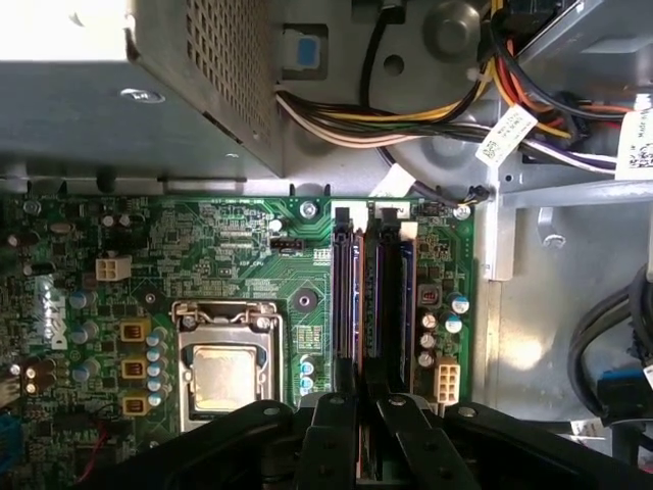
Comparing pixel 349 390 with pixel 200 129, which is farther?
pixel 349 390

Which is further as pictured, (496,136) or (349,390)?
(496,136)

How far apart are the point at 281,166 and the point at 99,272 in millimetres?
96

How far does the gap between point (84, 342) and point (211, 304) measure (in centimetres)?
6.2

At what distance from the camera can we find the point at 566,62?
0.469 feet

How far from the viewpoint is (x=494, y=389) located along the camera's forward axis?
21.4cm

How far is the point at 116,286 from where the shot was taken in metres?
0.195

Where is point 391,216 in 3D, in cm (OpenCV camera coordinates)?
(2.8, -1.4, 17.4)

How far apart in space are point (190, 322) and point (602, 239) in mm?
214

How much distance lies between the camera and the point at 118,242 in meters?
0.192

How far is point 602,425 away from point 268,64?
0.705ft

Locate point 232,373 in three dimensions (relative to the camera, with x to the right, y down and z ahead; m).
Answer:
(-0.046, 0.059, 0.193)

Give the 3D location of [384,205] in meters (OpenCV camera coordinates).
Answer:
(0.025, -0.019, 0.178)

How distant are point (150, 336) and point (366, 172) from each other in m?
0.129

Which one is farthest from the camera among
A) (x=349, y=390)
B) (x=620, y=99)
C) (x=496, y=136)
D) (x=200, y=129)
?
(x=620, y=99)

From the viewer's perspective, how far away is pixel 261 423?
0.097m

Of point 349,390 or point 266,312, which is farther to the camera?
point 266,312

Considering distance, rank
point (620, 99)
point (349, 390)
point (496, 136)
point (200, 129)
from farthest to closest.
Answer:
1. point (620, 99)
2. point (496, 136)
3. point (349, 390)
4. point (200, 129)

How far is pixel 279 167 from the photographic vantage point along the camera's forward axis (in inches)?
7.28

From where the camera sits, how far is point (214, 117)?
82 millimetres

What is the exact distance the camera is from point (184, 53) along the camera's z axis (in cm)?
6.4

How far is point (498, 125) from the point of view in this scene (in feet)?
0.528

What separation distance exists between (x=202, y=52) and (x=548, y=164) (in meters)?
0.175
